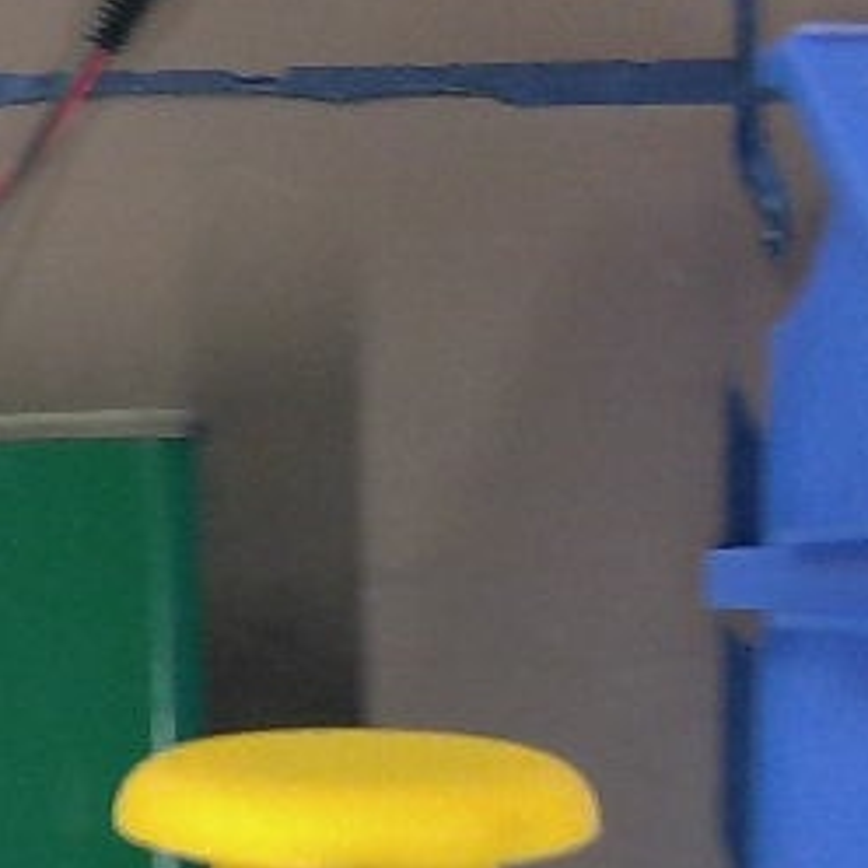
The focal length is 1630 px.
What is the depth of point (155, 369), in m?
0.373
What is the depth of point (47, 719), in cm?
30.8
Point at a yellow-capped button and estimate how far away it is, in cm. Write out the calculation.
Location: (348, 827)
Edge pixels: (116, 825), (588, 837)
Span in pixels = sqrt((588 - 116)^2 + (837 - 825)^2) = 472 px
Actual span ≈ 4.2 cm
Depth = focal length * actual span / span in pixels = 1630 * 4.2 / 472 = 14.5 cm
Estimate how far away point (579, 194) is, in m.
0.371
